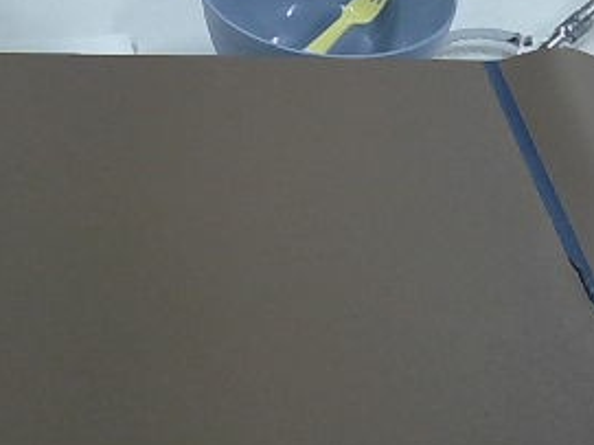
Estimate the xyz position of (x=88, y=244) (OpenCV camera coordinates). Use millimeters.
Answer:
(-111, 12, 539)

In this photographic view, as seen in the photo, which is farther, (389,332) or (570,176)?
(570,176)

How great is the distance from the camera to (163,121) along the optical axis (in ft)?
2.037

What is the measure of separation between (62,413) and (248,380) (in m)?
0.088

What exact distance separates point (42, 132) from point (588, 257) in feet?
1.059

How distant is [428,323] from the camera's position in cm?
52.3

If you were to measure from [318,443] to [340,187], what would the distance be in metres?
0.178

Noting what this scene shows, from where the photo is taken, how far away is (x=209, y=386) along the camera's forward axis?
479 mm

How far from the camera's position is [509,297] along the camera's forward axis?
54.2cm

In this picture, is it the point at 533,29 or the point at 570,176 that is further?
the point at 533,29

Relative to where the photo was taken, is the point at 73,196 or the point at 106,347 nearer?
the point at 106,347

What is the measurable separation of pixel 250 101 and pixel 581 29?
15.71 inches

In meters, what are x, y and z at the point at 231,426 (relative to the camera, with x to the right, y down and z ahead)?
(-0.030, 0.093, 0.465)

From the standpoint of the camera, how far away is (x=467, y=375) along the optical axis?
0.500 meters

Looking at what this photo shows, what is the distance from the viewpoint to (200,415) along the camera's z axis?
0.467 meters

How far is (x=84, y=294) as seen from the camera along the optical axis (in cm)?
51.4

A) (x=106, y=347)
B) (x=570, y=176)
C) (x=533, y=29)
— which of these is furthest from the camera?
(x=533, y=29)

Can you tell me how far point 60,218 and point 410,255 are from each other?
0.630 ft

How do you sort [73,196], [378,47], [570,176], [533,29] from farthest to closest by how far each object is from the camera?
1. [533,29]
2. [378,47]
3. [570,176]
4. [73,196]

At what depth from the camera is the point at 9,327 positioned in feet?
1.619

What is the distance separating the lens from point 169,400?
0.472 meters

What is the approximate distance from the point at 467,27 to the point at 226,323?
18.81 inches

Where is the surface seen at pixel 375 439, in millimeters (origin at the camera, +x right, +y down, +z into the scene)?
(36, 99, 467)
